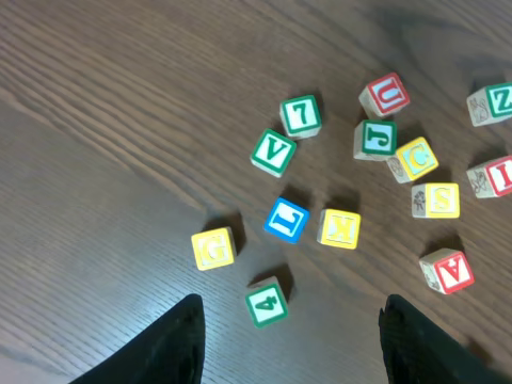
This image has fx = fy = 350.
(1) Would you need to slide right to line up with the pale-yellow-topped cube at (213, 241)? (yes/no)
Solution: No.
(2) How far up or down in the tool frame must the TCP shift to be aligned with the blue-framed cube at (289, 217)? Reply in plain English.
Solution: For the arm to point straight at the blue-framed cube at (289, 217), its up/down shift in gripper coordinates is 7.4 centimetres down.
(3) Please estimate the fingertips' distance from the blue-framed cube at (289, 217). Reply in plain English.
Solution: Measured at the fingertips, my distance to the blue-framed cube at (289, 217) is 19.6 centimetres.
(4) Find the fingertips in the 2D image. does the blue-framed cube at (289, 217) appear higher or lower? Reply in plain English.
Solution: In the 2D image, the blue-framed cube at (289, 217) appears higher than the fingertips.
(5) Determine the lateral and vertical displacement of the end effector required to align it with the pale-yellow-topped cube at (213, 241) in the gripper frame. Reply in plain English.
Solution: The alignment correction needed for the pale-yellow-topped cube at (213, 241) in gripper coordinates is 6.3 centimetres left and 9.0 centimetres down.
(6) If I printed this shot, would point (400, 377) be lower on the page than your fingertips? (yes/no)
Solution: Yes.
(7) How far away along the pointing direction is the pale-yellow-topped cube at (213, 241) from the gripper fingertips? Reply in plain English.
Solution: The forward distance from the fingertips along the gripper's axis to the pale-yellow-topped cube at (213, 241) is 16.8 centimetres.
